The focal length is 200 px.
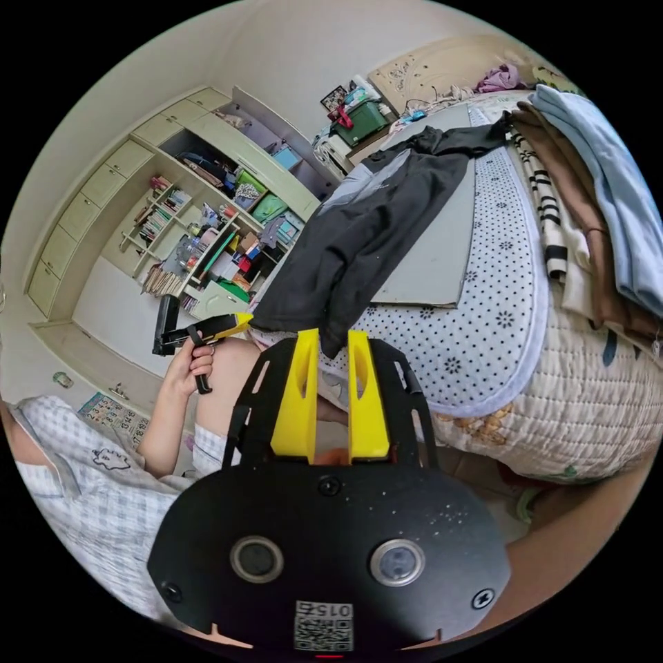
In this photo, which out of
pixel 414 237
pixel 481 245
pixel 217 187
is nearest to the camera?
pixel 481 245

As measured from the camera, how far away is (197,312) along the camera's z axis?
78.65 inches

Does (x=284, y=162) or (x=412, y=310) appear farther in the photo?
(x=284, y=162)

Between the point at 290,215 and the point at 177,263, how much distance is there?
1.694 metres

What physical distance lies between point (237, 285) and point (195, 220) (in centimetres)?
127.2

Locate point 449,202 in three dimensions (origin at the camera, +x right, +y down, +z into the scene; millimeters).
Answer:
(170, -187, 206)

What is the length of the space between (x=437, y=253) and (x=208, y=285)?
8.179 feet

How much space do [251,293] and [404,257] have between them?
111.81 inches

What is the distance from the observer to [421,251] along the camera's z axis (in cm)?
20.4

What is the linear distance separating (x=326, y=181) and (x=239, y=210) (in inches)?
64.26

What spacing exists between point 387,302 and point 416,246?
0.087 m

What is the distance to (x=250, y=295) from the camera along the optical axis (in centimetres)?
269.9

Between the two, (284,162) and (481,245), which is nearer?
(481,245)

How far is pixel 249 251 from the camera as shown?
2274mm

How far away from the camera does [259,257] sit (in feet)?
7.865

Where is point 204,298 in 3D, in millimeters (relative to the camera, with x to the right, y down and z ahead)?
(-1476, -451, 2037)

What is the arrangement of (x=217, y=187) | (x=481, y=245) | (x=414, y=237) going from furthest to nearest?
1. (x=217, y=187)
2. (x=414, y=237)
3. (x=481, y=245)

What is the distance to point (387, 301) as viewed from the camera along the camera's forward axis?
20.6cm

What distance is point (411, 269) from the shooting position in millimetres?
203

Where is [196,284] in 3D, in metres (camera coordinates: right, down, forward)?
(-1.635, -0.647, 2.051)

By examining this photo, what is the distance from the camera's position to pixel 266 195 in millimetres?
2218

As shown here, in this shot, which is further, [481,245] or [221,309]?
[221,309]

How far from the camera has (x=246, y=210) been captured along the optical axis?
6.926ft
